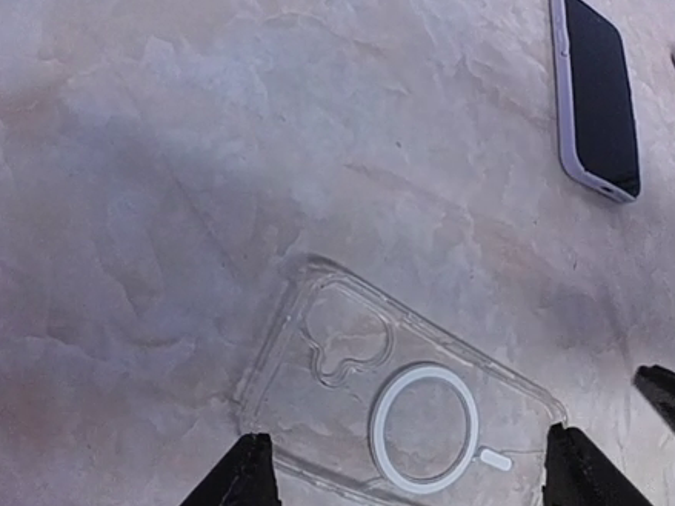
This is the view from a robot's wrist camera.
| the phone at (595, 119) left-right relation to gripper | Right. |
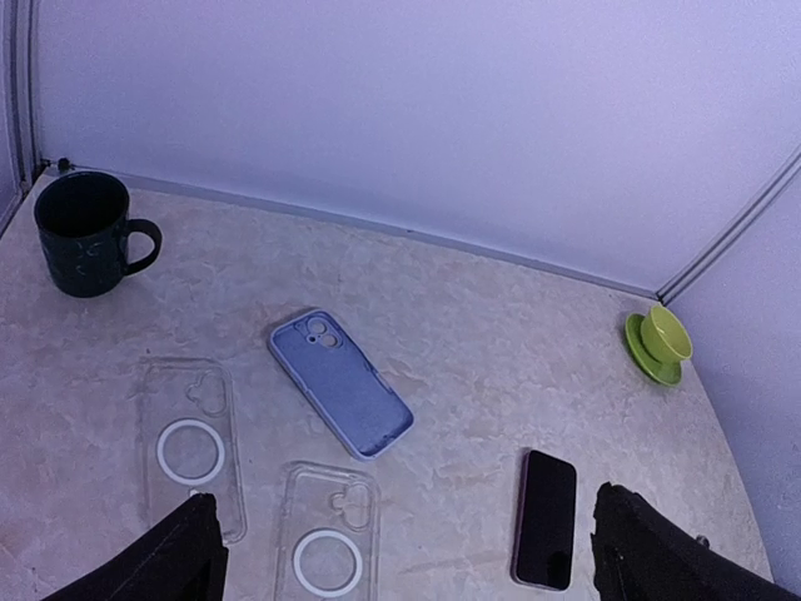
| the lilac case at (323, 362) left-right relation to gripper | Left. |
